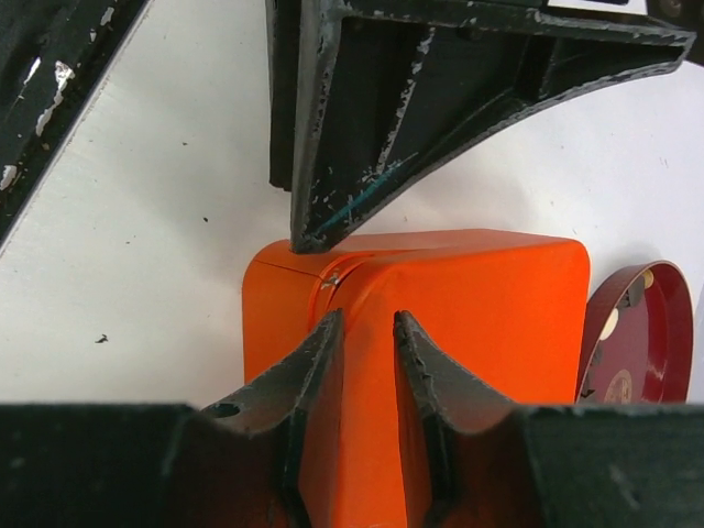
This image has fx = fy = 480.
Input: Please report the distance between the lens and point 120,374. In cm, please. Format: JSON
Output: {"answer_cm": 17.9}
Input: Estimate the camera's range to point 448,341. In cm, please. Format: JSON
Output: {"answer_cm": 18.8}
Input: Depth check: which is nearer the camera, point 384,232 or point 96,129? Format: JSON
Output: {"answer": "point 96,129"}
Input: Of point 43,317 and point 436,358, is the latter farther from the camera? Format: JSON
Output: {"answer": false}
